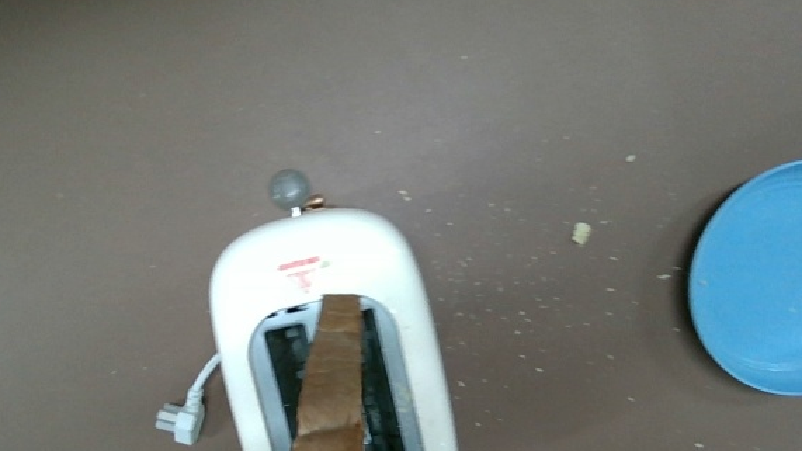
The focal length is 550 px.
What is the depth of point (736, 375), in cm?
45.9
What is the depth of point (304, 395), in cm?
17.3
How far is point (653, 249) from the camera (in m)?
0.47
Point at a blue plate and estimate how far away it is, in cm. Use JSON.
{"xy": [746, 277], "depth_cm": 46.7}
